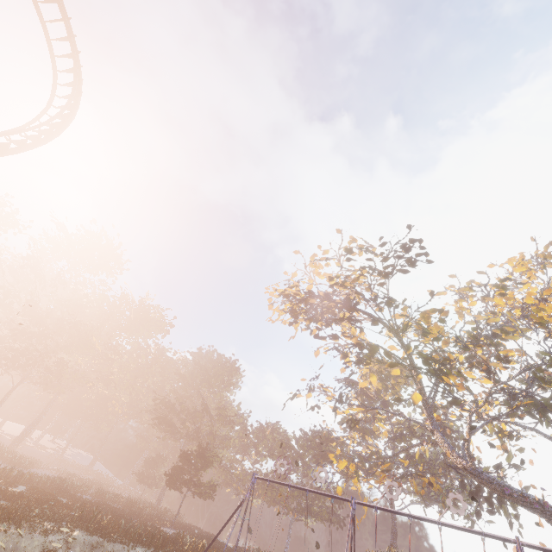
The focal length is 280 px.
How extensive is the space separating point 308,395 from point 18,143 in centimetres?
2749

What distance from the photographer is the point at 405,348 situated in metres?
25.8

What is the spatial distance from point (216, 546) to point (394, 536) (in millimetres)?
25379

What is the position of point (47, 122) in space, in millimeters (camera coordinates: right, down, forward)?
(-13327, -8960, 16062)

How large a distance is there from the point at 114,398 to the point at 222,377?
33112mm

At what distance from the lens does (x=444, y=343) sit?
24.3 meters

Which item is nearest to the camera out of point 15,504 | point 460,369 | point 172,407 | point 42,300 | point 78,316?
point 15,504

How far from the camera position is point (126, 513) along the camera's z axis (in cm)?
2866

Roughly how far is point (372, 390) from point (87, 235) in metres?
65.7

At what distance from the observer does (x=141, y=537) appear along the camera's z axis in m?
19.5

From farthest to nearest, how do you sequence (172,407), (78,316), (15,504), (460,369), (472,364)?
(78,316) > (172,407) > (460,369) > (472,364) > (15,504)

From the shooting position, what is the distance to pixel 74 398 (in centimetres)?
7138

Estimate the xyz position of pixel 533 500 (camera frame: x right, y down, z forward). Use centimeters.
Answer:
(1692, 1477, 1814)

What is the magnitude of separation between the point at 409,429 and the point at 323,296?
2928 centimetres

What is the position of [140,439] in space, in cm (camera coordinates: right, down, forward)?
(-3439, 4138, 6988)

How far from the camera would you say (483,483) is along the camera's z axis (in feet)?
62.3

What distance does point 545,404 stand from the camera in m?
19.7

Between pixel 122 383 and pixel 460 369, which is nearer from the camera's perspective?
pixel 460 369

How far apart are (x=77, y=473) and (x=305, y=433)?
49349 millimetres

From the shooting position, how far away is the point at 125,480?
62812 mm

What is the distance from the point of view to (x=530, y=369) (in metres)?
17.6

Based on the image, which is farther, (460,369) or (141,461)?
(141,461)

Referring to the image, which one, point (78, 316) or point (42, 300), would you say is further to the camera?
point (42, 300)
